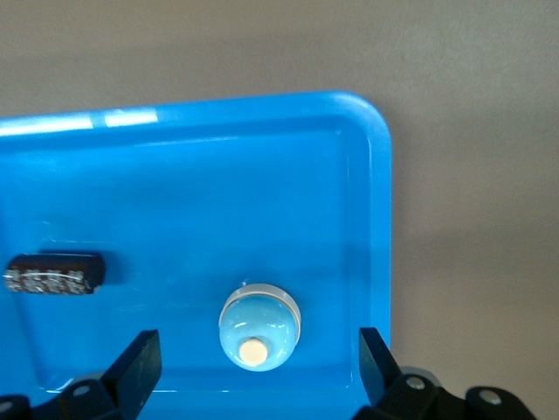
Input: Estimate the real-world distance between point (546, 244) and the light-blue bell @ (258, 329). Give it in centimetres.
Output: 22.0 cm
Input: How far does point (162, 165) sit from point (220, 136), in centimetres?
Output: 5.0 cm
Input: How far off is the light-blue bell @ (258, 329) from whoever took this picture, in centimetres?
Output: 24.0 cm
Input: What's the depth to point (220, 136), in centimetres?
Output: 23.7 cm
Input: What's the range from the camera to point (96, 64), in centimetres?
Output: 23.6 cm
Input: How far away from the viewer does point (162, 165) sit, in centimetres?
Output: 24.8 cm
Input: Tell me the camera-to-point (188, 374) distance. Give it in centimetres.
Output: 29.4 cm
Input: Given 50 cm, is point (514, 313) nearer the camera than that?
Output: yep
